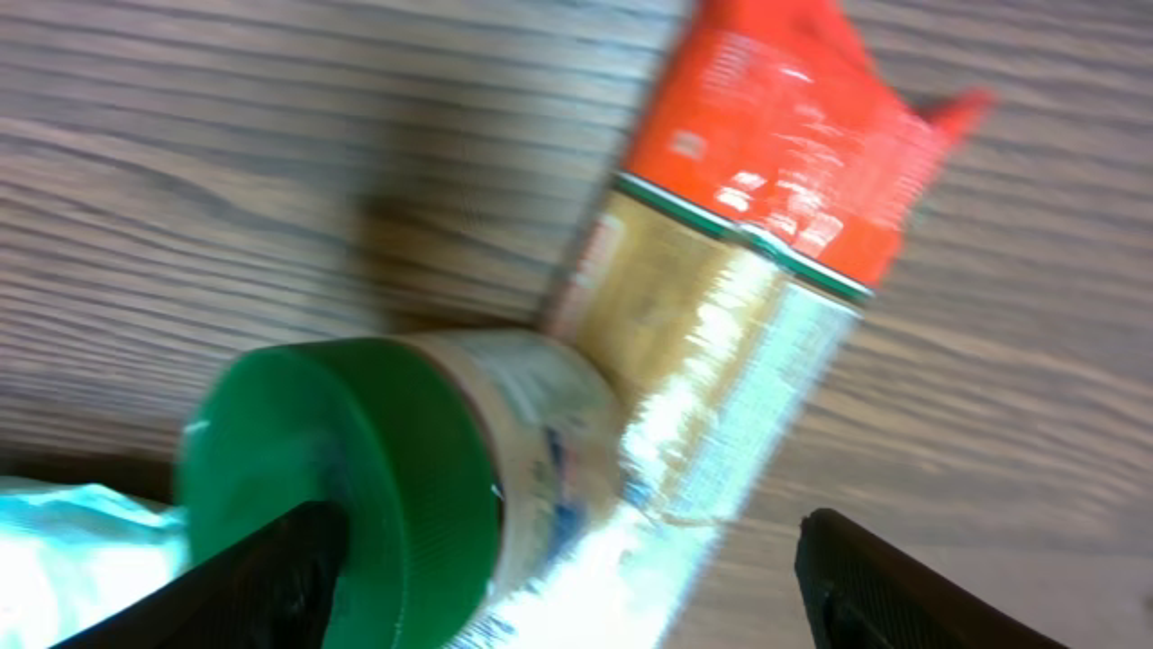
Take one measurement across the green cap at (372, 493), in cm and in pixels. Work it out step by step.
True size ≈ 5.8 cm
Opposite edges: (179, 493), (496, 493)
Size in the image = 496 − 179 = 317 px
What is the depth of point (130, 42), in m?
0.147
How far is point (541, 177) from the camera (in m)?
0.171
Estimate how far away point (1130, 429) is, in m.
0.232
